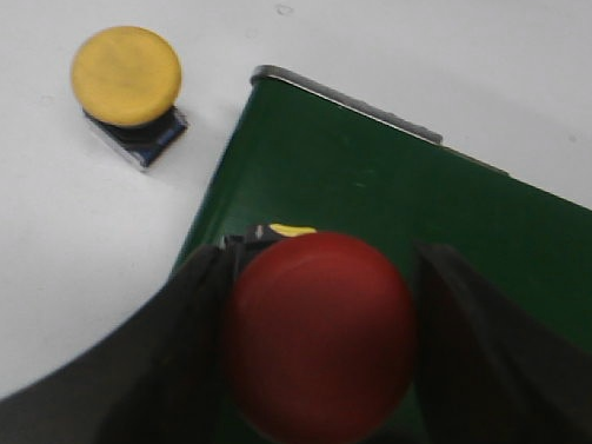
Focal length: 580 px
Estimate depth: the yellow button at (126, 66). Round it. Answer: ~21cm
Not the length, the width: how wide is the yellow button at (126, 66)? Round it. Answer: ~4cm
